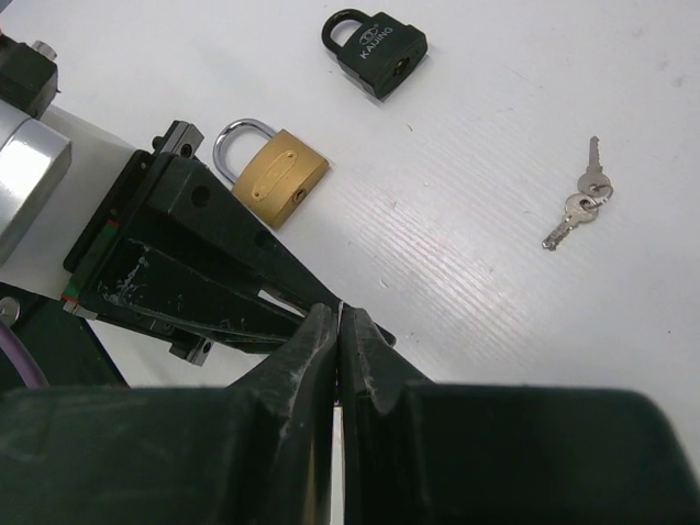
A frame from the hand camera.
**Question:** What distance separates pixel 239,218 from the camera? No need to be exact.
**Answer:** Somewhere near 17 cm.

**Question:** What distance separates pixel 340,60 from the camera? No need to be exact.
**Answer:** Somewhere near 34 cm.

**Question:** What distance separates pixel 95,239 from the camera? No need to be exact.
**Answer:** Somewhere near 15 cm.

**Question:** What distance separates pixel 523,221 from the camera? No need to be exact.
**Answer:** Somewhere near 29 cm.

**Question:** What distance separates pixel 26,155 from the camera? No need to be exact.
**Answer:** Somewhere near 10 cm.

**Question:** What distance separates pixel 446,225 from the camera? No need to be exact.
**Answer:** Somewhere near 31 cm.

**Question:** please estimate depth for pixel 198,359
No need to be exact.
**Answer:** Maybe 22 cm.

**Question:** How far off is pixel 340,60 from pixel 523,221? No need to be exact.
**Answer:** Looks like 19 cm.

